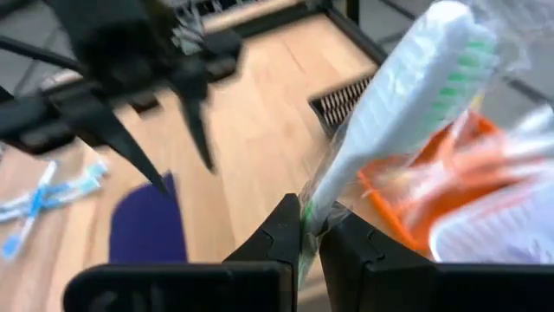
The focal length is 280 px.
Give me the depth of the spot at pixel x=16, y=252. (Unit: metres) A rough figure will do. Number only.
Answer:
0.39
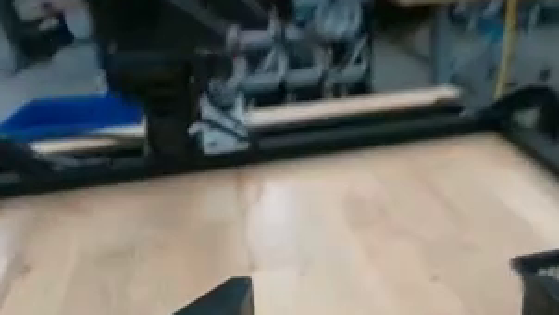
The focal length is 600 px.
Give me the depth of the spot at pixel x=84, y=69. (Unit: metres) A rough figure will do. Number only.
Answer:
2.74
